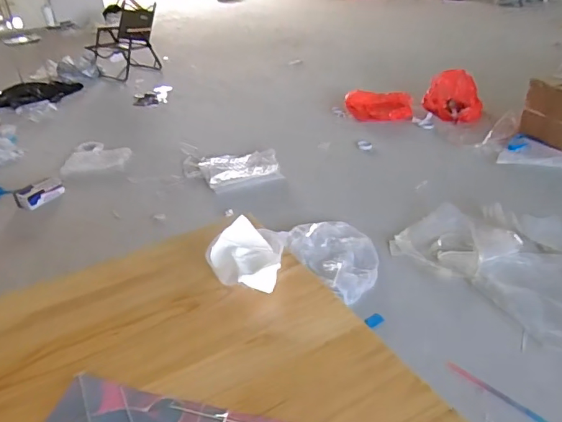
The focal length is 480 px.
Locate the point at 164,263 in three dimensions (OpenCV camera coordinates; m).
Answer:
(-0.241, 0.109, 0.980)

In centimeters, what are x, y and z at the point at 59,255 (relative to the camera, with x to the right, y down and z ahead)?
(-90.4, 18.0, 193.3)

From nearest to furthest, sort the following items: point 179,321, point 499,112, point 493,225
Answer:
1. point 179,321
2. point 493,225
3. point 499,112

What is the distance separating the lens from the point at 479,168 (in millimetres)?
2084

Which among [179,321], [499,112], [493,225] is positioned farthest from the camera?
[499,112]

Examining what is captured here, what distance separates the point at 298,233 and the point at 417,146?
0.89 m

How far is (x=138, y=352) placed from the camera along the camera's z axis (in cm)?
81.2

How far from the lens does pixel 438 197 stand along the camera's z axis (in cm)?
202.7

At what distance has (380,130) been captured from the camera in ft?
8.20

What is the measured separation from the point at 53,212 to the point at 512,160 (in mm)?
2051

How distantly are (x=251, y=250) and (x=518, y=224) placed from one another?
117.4 centimetres

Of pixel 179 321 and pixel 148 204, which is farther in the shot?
pixel 148 204

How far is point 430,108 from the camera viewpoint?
2584mm

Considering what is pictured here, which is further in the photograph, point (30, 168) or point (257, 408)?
point (30, 168)

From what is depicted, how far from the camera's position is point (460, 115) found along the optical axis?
2489 millimetres

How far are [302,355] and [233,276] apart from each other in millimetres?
221

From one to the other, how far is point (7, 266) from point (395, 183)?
167.3 cm

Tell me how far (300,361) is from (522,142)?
183.7 centimetres

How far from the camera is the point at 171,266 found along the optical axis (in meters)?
0.97

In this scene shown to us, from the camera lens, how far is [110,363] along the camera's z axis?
0.79 meters

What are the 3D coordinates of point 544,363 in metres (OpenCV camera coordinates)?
(0.740, 0.427, 1.351)

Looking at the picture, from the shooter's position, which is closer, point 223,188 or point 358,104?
point 223,188

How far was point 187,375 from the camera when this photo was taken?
0.77 metres
